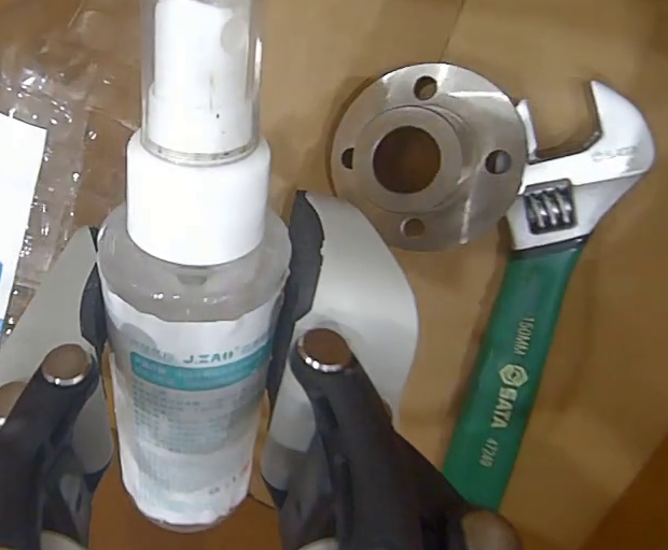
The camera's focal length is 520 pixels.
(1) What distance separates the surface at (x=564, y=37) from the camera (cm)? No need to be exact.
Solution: 16 centimeters.
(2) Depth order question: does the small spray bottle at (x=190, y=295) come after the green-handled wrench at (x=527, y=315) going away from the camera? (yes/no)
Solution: no
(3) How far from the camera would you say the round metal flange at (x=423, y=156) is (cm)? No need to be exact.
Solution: Around 17 centimeters.
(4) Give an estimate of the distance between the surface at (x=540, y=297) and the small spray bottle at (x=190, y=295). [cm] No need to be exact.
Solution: Approximately 12 centimeters.
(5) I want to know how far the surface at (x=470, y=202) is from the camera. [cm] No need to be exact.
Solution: Close to 17 centimeters.
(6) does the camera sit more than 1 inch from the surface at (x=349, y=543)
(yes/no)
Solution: yes
